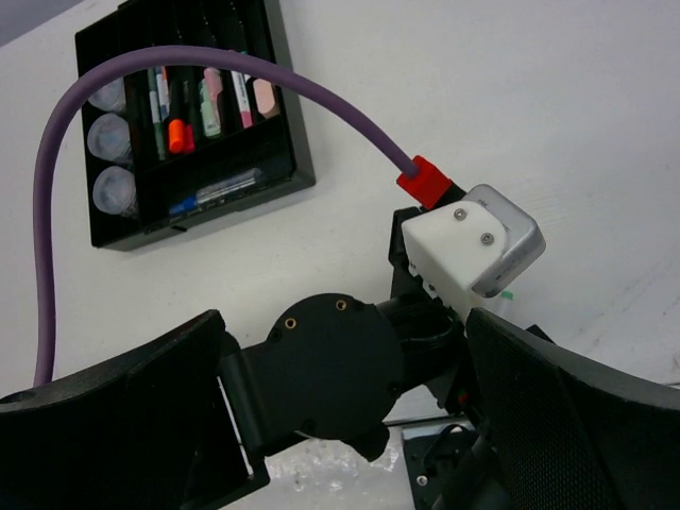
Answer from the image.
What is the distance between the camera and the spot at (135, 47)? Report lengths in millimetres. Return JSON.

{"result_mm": 576}

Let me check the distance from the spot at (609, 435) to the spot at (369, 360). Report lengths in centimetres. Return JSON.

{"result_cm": 10.2}

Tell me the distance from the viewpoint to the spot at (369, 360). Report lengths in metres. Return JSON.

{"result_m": 0.164}

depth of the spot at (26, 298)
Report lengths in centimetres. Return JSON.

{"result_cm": 62.8}

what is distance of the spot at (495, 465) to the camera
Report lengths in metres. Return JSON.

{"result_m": 0.263}

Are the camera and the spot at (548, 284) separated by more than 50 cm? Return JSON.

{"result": false}

